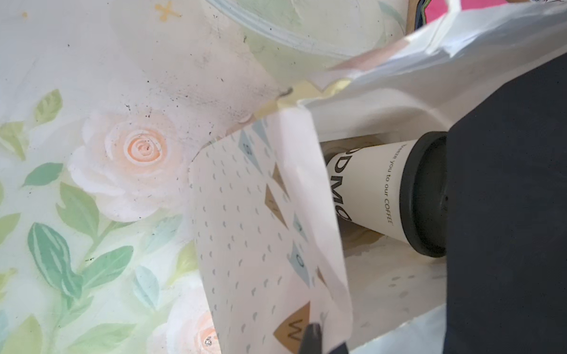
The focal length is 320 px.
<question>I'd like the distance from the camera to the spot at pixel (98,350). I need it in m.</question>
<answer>Approximately 0.283 meters.</answer>
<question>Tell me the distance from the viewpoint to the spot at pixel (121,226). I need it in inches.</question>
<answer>Approximately 11.7 inches.</answer>
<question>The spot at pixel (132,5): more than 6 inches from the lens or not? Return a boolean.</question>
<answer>True</answer>
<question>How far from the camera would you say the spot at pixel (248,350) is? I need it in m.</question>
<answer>Approximately 0.130 meters.</answer>
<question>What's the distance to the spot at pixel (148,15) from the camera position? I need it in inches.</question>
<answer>Approximately 12.7 inches.</answer>
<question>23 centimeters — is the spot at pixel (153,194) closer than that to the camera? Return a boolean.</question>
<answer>False</answer>
